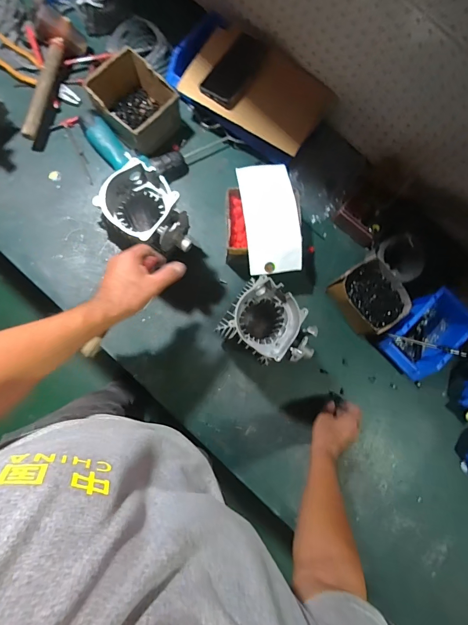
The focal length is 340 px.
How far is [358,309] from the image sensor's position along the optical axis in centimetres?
71.6

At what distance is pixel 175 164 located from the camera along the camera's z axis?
2.477 ft

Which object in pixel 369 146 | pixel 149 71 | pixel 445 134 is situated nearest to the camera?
pixel 445 134

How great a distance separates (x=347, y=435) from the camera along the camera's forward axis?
656 millimetres

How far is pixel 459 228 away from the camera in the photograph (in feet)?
2.457

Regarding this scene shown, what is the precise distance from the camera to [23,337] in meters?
0.374

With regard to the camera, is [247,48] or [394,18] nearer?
[394,18]

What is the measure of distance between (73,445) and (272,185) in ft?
1.959

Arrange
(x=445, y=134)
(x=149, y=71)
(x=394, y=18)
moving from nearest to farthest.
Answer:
1. (x=394, y=18)
2. (x=445, y=134)
3. (x=149, y=71)

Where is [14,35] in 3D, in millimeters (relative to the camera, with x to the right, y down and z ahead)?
(-501, -630, 773)

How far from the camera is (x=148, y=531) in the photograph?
0.236 meters

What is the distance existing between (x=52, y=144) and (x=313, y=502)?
0.893 metres

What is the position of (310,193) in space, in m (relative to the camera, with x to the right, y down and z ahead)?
(0.181, -0.281, 0.800)

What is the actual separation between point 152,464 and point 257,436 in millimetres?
435

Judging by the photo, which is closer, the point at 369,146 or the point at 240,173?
the point at 240,173

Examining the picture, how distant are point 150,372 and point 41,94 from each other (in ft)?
2.108

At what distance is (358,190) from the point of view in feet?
2.576

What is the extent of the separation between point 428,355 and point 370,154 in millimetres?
490

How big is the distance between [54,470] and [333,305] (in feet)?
2.165

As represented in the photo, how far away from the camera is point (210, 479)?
0.416 metres

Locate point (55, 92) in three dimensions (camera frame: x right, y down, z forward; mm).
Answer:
(-400, -492, 758)

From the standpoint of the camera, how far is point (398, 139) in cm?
73.7
